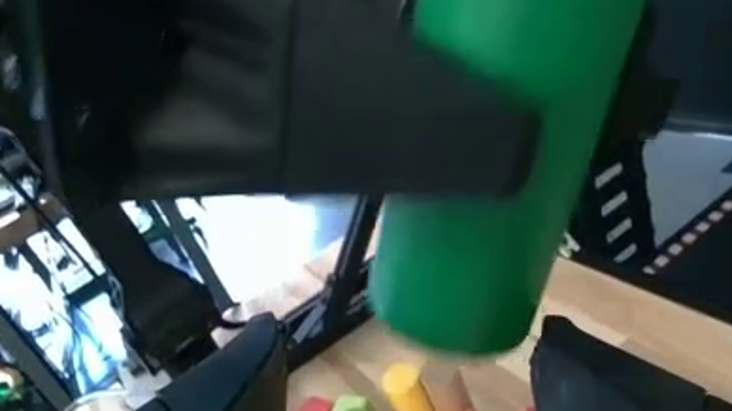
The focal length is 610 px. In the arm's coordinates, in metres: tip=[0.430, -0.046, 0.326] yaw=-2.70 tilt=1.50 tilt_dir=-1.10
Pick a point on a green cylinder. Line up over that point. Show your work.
Green cylinder: pixel (531, 2)
Where the gripper would land: (407, 349)
Error right in the image ≈ 0.036 m
Error up in the image ≈ -0.014 m (measured parallel to the ground, though from here the point appears above the landing spot)
Image right, in the arm's axes = (cos(yaw), sin(yaw)) = (cos(-2.70), sin(-2.70)) = (-0.904, -0.427)
Image up, in the arm's axes = (-sin(yaw), cos(yaw)) = (0.427, -0.904)
Move = error right × image right + error up × image up = 0.036 × (-0.904, -0.427) + (-0.014) × (0.427, -0.904) = (-0.039, -0.003) m
New position = tip + move = (0.430, -0.046) + (-0.039, -0.003) = (0.391, -0.049) m
Length of the move = √((-0.039)² + (-0.003)²) = 0.039 m
Lined up to begin with (within 0.02 m)? 0.039 ≥ 0.02, so no
